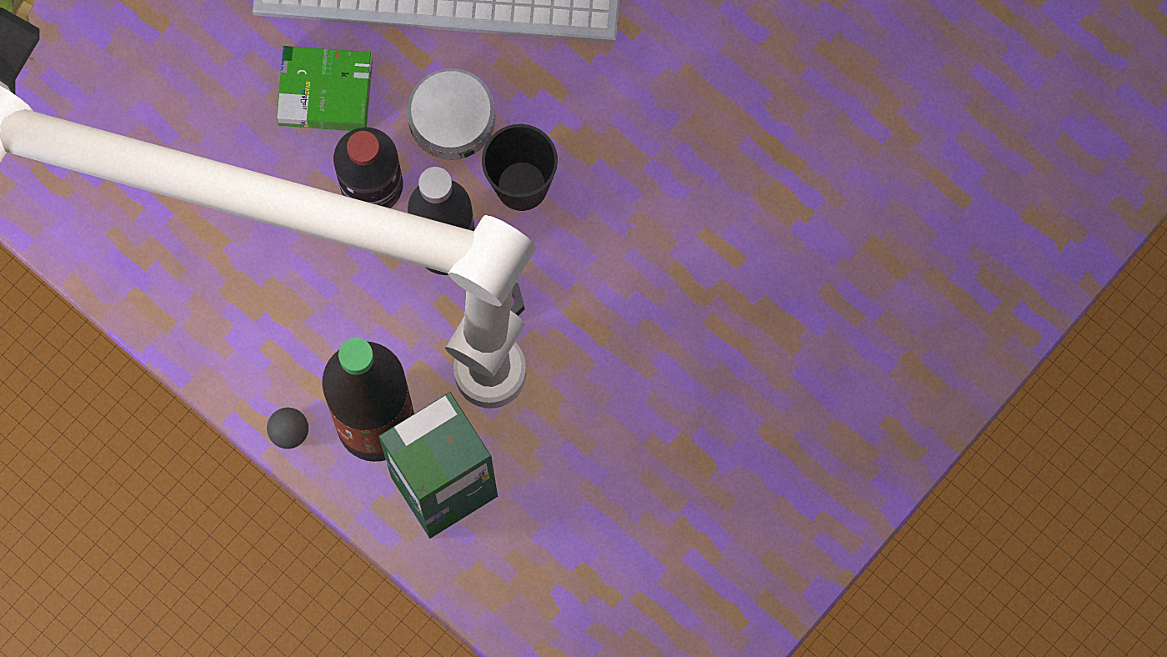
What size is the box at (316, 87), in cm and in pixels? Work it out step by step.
Actual span ≈ 8.8 cm
Opposite edges: (279, 85), (370, 92)
Span in the image = √((370 − 279)² + (92 − 85)²) = 91 px
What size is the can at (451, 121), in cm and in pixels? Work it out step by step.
Actual span ≈ 8.9 cm
Opposite edges: (445, 69), (456, 159)
Span in the image = √((456 − 445)² + (159 − 69)²) = 91 px
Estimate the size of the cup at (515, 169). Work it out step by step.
Actual span ≈ 8.2 cm
Opposite edges: (502, 201), (534, 126)
Span in the image = √((534 − 502)² + (201 − 126)²) = 82 px
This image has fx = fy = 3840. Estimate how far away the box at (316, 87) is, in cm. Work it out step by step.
Depth = focal length × actual span / span in the image = 3840 × 8.8 / 91 = 371.3 cm
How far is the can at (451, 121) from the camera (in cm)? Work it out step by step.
Depth = focal length × actual span / span in the image = 3840 × 8.9 / 91 = 375.6 cm
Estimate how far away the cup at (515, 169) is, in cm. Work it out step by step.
Depth = focal length × actual span / span in the image = 3840 × 8.2 / 82 = 384.0 cm
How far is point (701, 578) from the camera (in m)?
3.648
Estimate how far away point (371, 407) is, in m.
3.477
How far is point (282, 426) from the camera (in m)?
3.644
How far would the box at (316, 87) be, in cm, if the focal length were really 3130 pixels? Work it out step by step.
Depth = focal length × actual span / span in the image = 3130 × 8.8 / 91 = 302.7 cm
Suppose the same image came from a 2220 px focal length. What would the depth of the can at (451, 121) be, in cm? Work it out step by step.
Depth = focal length × actual span / span in the image = 2220 × 8.9 / 91 = 217.1 cm
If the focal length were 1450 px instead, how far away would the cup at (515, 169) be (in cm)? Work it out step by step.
Depth = focal length × actual span / span in the image = 1450 × 8.2 / 82 = 145.0 cm
